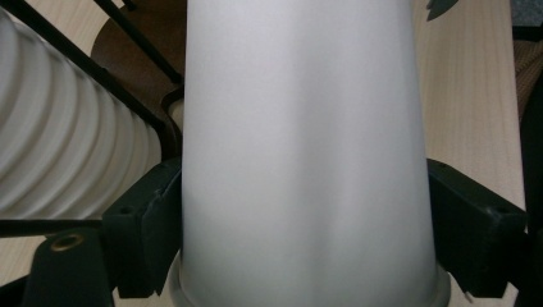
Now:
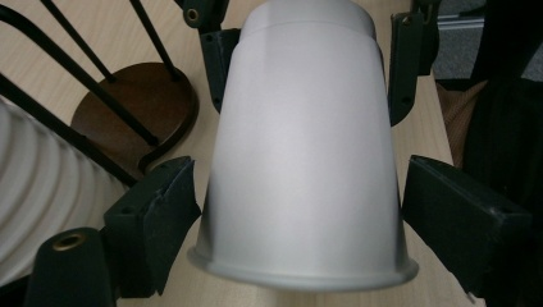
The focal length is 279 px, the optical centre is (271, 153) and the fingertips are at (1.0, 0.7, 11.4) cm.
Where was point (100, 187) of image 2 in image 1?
[121, 124]
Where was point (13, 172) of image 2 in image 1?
[26, 99]
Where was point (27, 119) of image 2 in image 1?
[38, 41]
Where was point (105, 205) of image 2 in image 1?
[126, 146]
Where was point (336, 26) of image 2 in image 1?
out of view
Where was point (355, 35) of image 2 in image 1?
out of view
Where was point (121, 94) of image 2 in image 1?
[142, 23]
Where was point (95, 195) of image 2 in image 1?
[116, 132]
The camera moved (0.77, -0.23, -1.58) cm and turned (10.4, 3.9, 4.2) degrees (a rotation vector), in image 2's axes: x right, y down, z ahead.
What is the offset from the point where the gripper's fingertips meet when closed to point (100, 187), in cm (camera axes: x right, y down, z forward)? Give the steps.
Same point in image 1: (121, 124)
Lens distortion: small
Corrected for the turn = (121, 124) rotated by (-10.4, -3.9, -4.2) degrees = (95, 187)
Disparity in x = 95 - 100 = -5 px, too small to triangulate
Depth ≈ 15.5 cm
Right of the camera = (x - centre x) * depth / focal length = (100 - 271) * 15.5 / 279 = -9.5 cm
Down from the camera = (y - centre y) * depth / focal length = (187 - 153) * 15.5 / 279 = 1.9 cm
Offset = (right, down, depth) - fingertips = (-9.5, 1.9, 15.5) - (1.0, 0.7, 11.4) = (-10.5, 1.2, 4.1) cm
Between the fingers? no
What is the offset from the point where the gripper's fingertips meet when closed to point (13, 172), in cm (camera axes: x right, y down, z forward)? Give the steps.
Same point in image 1: (26, 99)
Lens distortion: small
Corrected for the turn = (26, 99) rotated by (-10.4, -3.9, -4.2) degrees = (-8, 168)
Disparity in x = -8 - 13 = -21 px
Pixels from centre = -8 - 271 = -279 px
Depth = (focal length * move right - pixels from centre * move ahead) / disparity = (279 * 0.77 - (-279) * (-1.58)) / (-21) = (214.83 - 440.82) / (-21) = -225.99 / (-21) = 10.8 cm
Right of the camera = (x - centre x) * depth / focal length = (13 - 271) * 10.8 / 279 = -10.0 cm
Down from the camera = (y - centre y) * depth / focal length = (172 - 153) * 10.8 / 279 = 0.7 cm
Offset = (right, down, depth) - fingertips = (-10.0, 0.7, 10.8) - (1.0, 0.7, 11.4) = (-11.0, 0.0, -0.6) cm
Between the fingers? no
